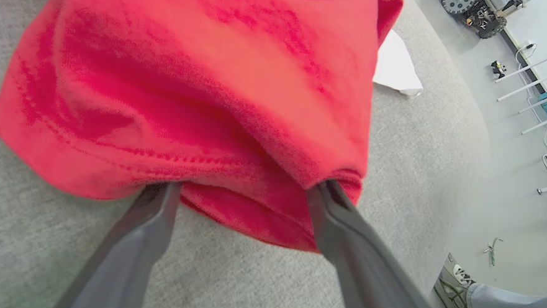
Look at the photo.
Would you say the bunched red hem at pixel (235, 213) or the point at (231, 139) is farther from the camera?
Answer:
The bunched red hem at pixel (235, 213).
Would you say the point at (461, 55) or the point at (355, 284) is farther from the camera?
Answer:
The point at (461, 55).
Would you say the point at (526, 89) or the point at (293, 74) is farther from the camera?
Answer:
The point at (526, 89).
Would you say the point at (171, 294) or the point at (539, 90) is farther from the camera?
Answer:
The point at (539, 90).
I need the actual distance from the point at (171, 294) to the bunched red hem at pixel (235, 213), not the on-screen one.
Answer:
That's roughly 0.037 meters.
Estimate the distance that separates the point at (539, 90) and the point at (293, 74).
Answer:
It comes to 3.797 meters.
